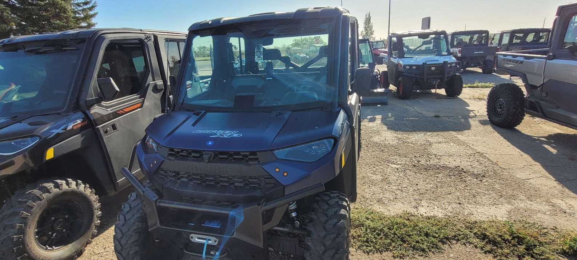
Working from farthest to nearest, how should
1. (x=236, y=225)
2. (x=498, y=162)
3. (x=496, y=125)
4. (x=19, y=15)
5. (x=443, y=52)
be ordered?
(x=19, y=15)
(x=443, y=52)
(x=496, y=125)
(x=498, y=162)
(x=236, y=225)

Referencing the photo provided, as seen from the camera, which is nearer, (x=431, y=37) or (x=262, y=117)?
(x=262, y=117)

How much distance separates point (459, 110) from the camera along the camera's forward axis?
8.34m

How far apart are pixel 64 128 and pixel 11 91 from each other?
1.06 metres

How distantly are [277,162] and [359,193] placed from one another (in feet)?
7.71

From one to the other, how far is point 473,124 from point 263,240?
21.8ft

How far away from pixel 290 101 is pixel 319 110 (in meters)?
0.29

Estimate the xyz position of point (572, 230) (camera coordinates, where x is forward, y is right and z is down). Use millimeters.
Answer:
(3066, 2832, 1004)

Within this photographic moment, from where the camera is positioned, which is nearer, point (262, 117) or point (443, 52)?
point (262, 117)

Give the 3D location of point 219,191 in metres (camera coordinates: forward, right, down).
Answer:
(2.08, -0.47, 0.42)

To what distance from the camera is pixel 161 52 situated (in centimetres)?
439

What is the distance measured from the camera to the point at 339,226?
2.01m

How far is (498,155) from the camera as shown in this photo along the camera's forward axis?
507 centimetres

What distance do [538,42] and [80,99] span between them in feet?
62.8

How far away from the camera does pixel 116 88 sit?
3.22 m

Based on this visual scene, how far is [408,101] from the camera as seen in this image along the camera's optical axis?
1010 cm

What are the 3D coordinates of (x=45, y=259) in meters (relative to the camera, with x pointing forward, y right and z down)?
(2.71, -2.19, 1.17)

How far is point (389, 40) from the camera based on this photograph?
11074mm

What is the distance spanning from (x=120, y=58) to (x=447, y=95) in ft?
32.9

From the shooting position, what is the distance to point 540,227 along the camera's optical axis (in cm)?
313

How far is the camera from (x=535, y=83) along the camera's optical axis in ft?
18.3

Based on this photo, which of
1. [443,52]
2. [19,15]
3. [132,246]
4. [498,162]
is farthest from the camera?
[19,15]
